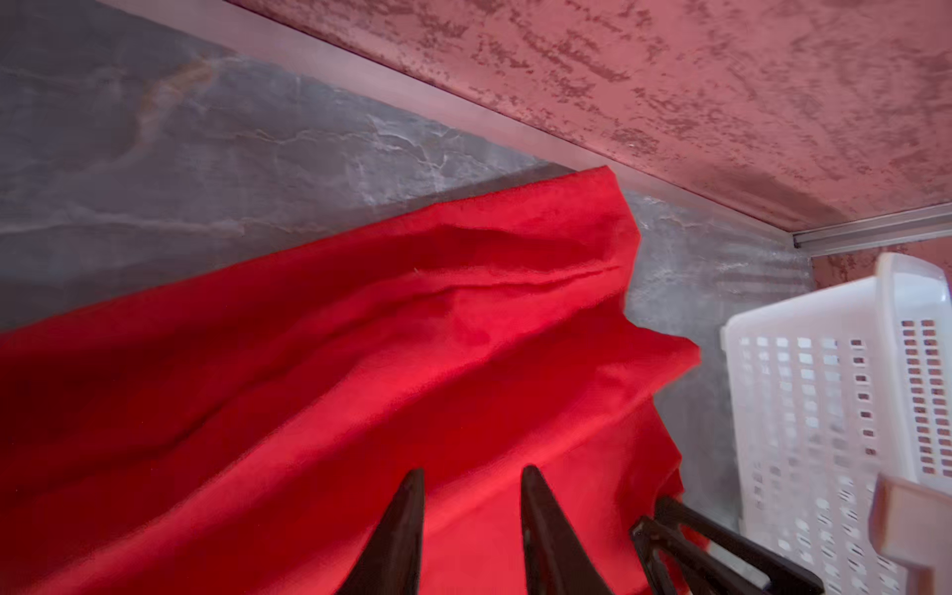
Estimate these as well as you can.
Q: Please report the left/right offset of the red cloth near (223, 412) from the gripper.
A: 7.9 cm left
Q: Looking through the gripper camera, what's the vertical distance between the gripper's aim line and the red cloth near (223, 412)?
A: 0.8 cm up
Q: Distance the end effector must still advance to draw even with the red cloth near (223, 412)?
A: 1.9 cm
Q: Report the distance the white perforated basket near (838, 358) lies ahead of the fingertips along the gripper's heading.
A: 13.9 cm
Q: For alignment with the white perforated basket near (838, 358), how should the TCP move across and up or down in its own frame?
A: 27.7 cm right and 6.4 cm down
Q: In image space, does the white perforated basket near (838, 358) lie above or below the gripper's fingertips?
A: above
